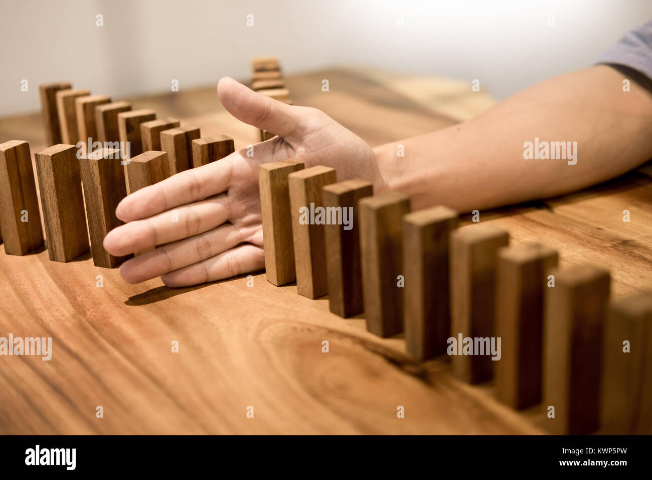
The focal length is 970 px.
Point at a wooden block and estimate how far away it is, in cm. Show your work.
Pixel: (574, 347)
Edges: (569, 434), (580, 266)
Size in pixels = √((580 - 569)² + (434 - 266)²) = 168 px
Actual size ≈ 7.3 cm
Depth = focal length · actual size / size in pixels = 970 · 7.3 / 168 = 42.1 cm
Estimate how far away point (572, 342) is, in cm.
41.9
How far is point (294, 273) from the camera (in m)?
0.560
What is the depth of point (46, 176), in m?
0.589
